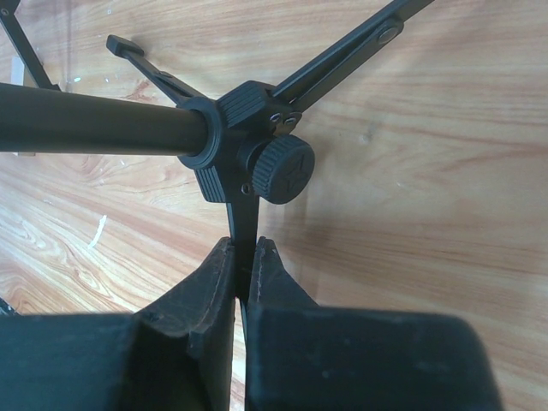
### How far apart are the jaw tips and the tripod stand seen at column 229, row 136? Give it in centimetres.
5.2 cm.

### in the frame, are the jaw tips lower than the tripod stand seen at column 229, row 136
Yes.

